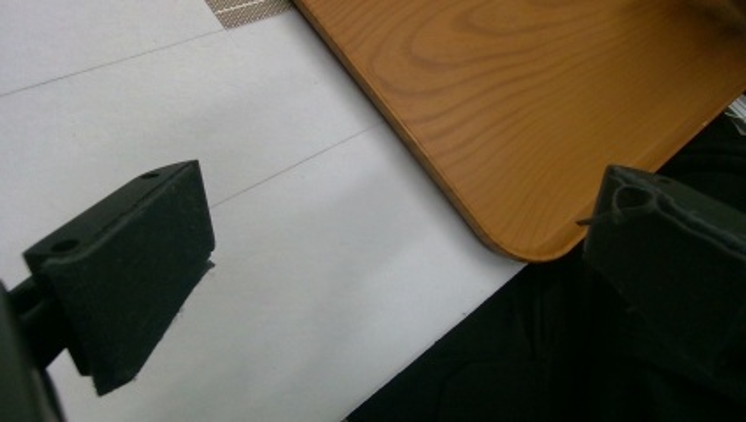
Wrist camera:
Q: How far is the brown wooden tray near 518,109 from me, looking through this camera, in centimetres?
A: Estimated at 23.5 centimeters.
